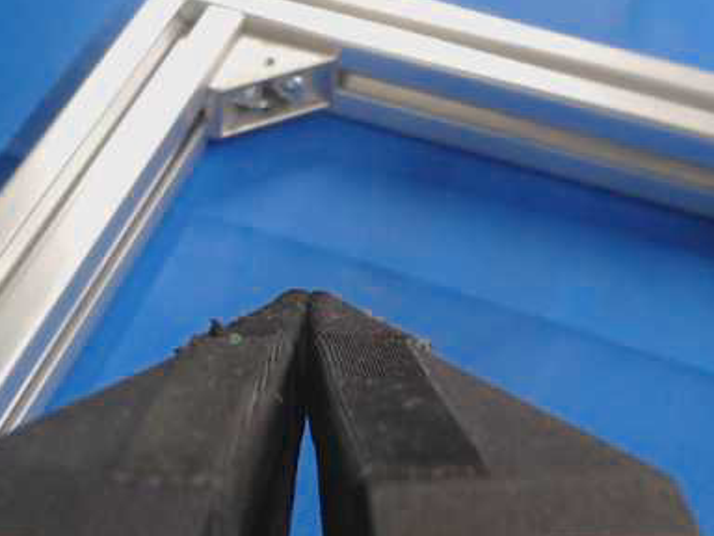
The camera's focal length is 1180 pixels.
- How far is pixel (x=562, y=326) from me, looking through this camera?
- approx. 31.3 centimetres
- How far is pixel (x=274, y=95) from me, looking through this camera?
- approx. 34.7 centimetres
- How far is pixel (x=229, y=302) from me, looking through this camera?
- approx. 30.6 centimetres
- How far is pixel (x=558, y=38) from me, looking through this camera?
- approx. 35.3 centimetres
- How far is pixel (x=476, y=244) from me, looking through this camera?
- approx. 33.0 centimetres
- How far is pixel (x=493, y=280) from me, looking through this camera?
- approx. 32.2 centimetres
